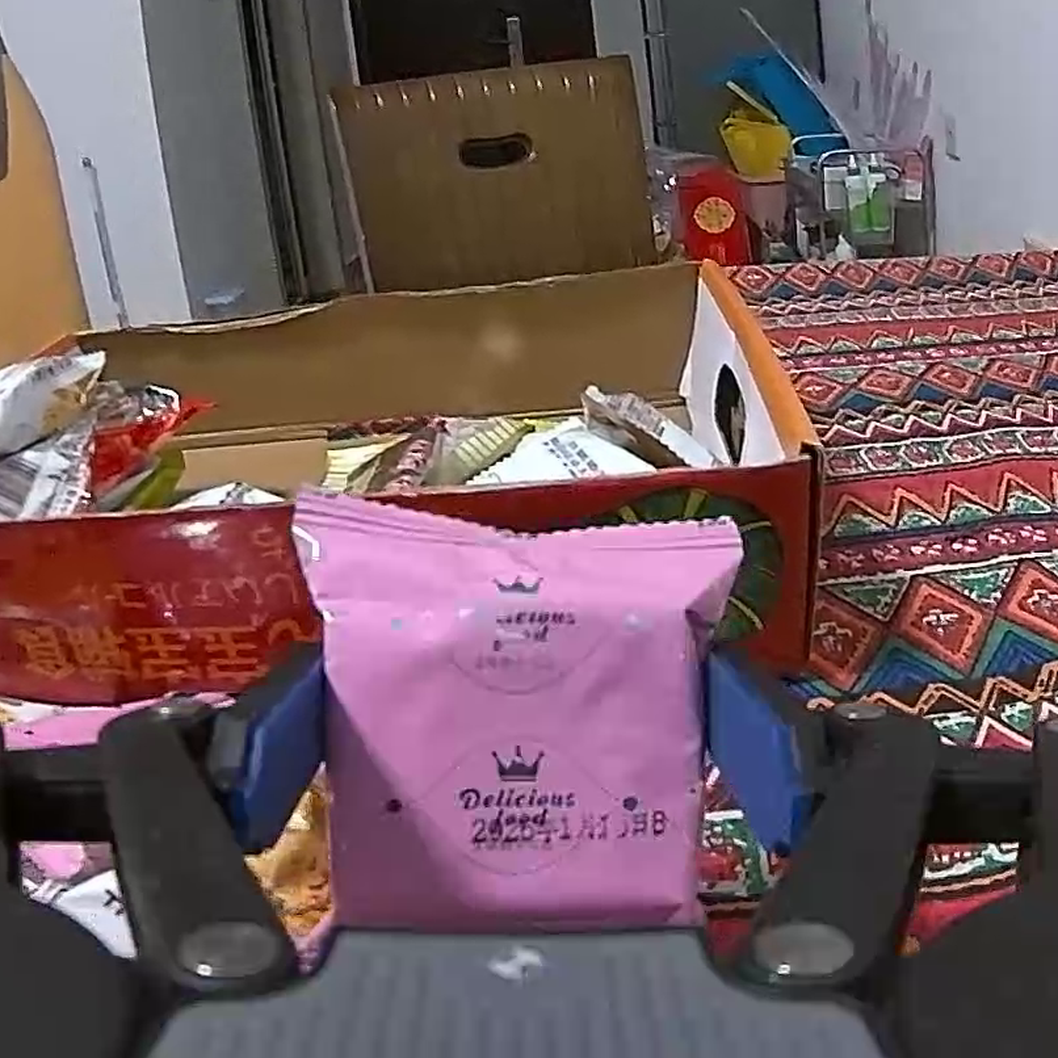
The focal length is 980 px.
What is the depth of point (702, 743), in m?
0.122
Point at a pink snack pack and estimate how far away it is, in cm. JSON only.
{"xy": [513, 685], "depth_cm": 12.4}
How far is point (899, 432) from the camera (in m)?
0.411
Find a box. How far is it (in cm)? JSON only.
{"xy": [513, 175], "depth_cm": 121.1}
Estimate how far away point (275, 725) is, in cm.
10.4
